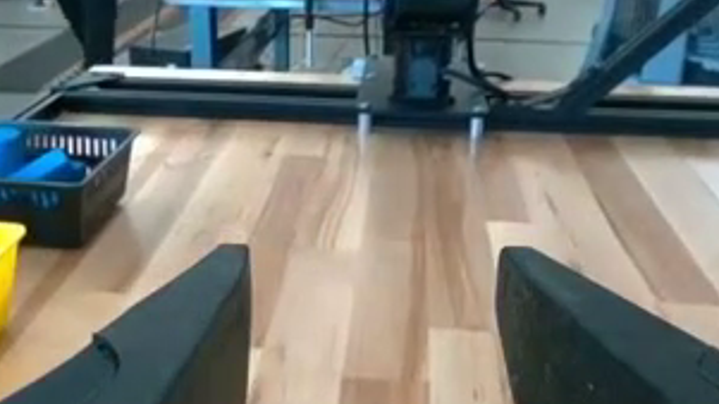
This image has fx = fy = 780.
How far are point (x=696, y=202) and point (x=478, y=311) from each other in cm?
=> Roughly 25.3 cm.
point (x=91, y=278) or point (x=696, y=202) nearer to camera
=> Point (x=91, y=278).
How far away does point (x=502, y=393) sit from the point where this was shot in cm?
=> Roughly 39.4 cm.
